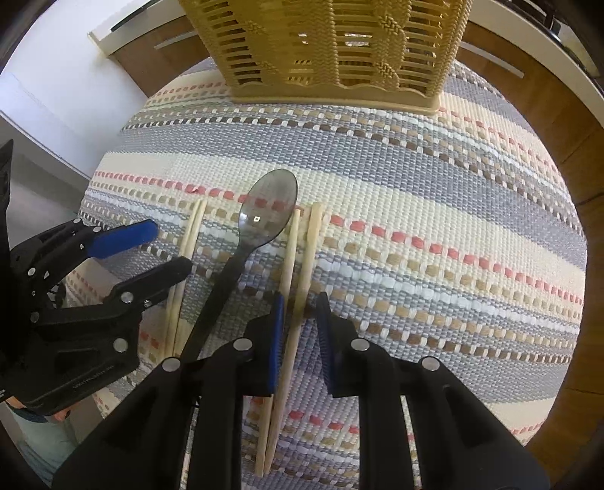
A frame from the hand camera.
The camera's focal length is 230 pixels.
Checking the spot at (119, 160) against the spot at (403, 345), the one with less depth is the spot at (403, 345).
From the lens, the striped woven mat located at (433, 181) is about 122 mm away.
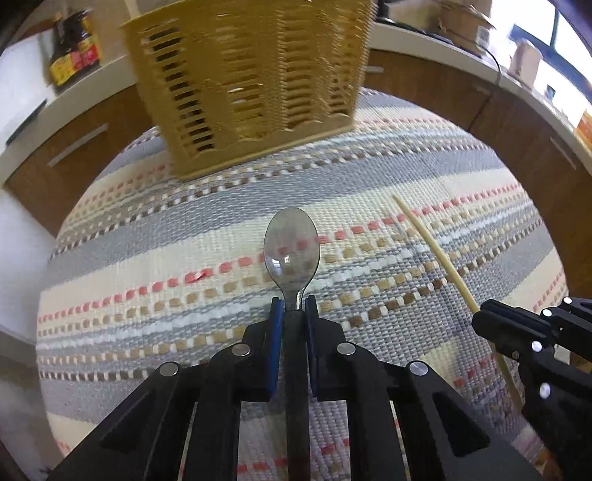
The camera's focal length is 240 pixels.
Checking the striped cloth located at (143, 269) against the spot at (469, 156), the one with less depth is the striped cloth located at (143, 269).
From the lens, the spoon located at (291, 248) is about 135 mm away.
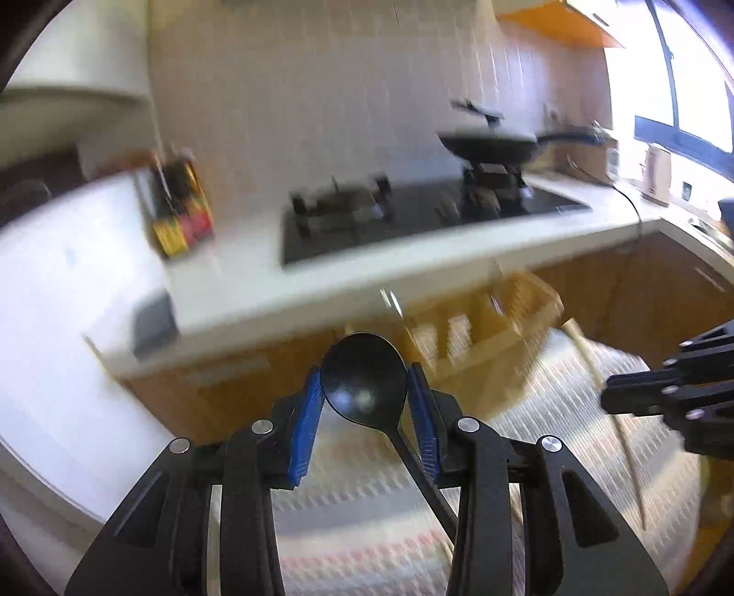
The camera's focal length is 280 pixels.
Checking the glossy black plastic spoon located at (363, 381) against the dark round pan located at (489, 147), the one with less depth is the glossy black plastic spoon.
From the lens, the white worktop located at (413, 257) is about 381 mm away.
